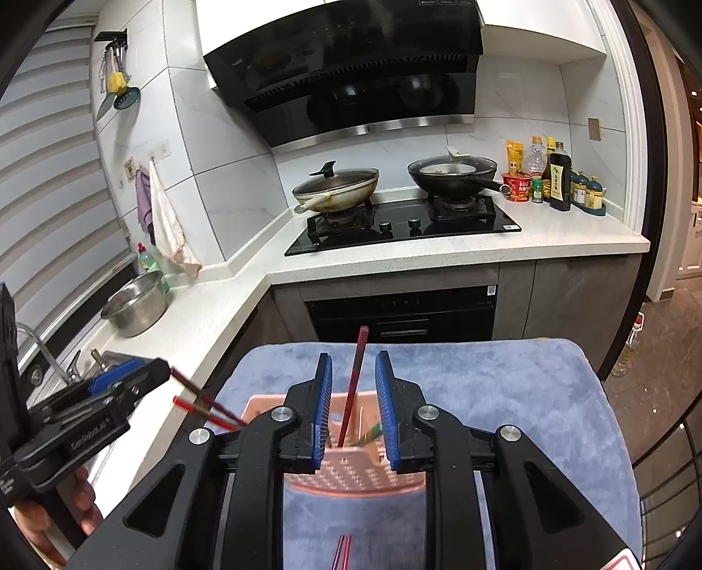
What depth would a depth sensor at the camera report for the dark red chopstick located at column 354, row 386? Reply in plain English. Looks like 9.8 inches.
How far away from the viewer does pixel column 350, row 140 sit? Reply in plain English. About 41.6 inches from the camera.
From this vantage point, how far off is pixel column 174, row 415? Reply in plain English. Close to 15.5 inches.
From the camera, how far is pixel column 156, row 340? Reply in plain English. Around 23.7 inches.
